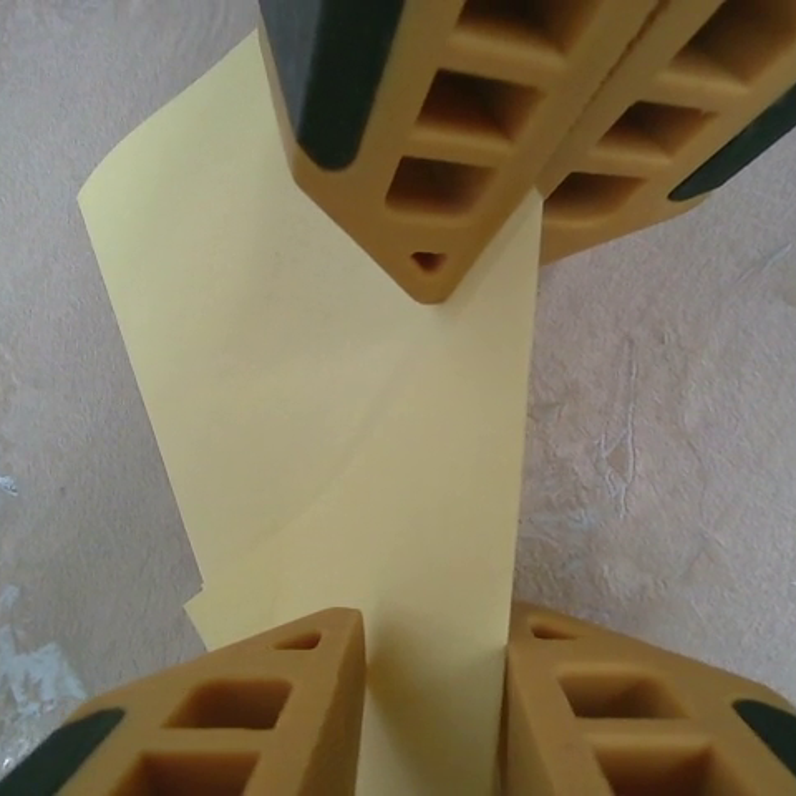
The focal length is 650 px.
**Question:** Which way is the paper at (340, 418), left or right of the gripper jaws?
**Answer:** Left.

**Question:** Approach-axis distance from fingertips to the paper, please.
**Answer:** 3.2 cm.

